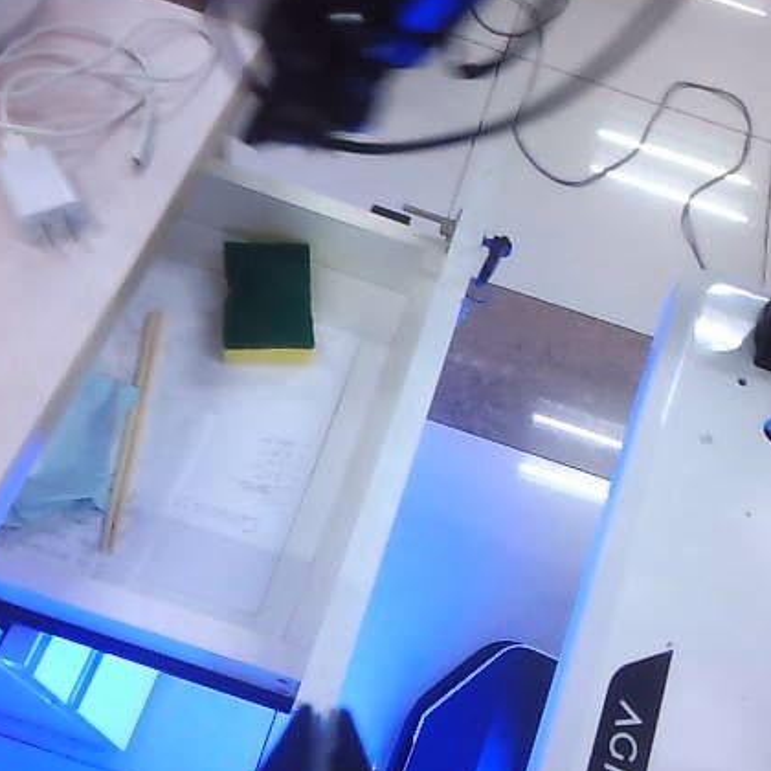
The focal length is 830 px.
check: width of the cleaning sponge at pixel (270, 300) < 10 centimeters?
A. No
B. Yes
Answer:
B. Yes
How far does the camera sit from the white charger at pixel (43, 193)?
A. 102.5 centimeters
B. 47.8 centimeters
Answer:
B. 47.8 centimeters
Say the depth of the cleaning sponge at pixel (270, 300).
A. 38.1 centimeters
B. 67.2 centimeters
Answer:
B. 67.2 centimeters
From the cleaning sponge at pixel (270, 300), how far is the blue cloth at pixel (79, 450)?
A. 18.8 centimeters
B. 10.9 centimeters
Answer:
A. 18.8 centimeters
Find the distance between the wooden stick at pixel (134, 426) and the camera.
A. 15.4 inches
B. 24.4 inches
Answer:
B. 24.4 inches
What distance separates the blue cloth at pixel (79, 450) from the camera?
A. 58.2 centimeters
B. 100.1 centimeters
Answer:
A. 58.2 centimeters
